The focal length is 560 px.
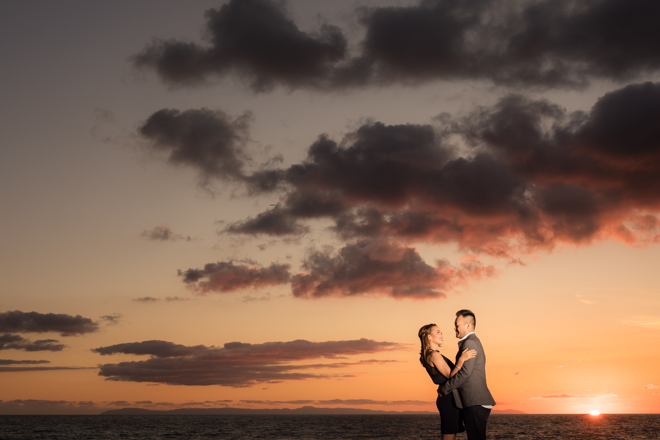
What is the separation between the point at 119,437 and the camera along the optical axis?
180ft

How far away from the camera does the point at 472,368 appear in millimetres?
7230

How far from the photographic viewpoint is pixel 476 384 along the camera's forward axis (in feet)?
23.9

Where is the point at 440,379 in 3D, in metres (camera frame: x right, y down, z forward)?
(1.51, 2.22, 7.66)

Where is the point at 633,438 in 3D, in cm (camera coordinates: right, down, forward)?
(2313, 1680, 4273)

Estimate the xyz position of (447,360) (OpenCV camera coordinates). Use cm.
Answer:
(160, 194, 765)

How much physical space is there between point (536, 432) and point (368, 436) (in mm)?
17340

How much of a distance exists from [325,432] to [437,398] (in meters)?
59.5

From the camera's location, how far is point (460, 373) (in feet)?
23.8

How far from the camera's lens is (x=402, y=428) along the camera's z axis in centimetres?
7899

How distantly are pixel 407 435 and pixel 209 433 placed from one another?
22.2m

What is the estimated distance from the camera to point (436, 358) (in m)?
7.51

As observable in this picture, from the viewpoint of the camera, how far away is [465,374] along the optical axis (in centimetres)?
721

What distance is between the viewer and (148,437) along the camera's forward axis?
54464mm

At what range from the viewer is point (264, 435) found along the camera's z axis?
5615 cm
